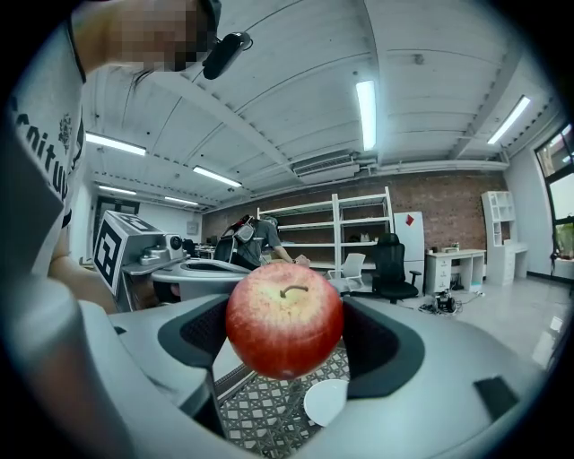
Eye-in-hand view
- What's the depth of point (289,232) in this frame? In metres, please. Answer in JSON.
- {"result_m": 3.39}
- From the viewpoint of this shot, is point (307,176) under 3.4 meters away? Answer in JSON.
- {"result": true}
- Is point (323,110) nearer the camera than point (223,166) is? Answer in JSON.
- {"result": true}
- Is point (239,162) out past 1 meter from the camera? Answer in JSON.
- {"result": true}
- i need the depth for point (211,204)
In metres, please. Answer in JSON.
- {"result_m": 4.51}
- Checking: how far is point (262,122) from my camera right now? In metres, please. Answer in JSON.
- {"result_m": 1.61}
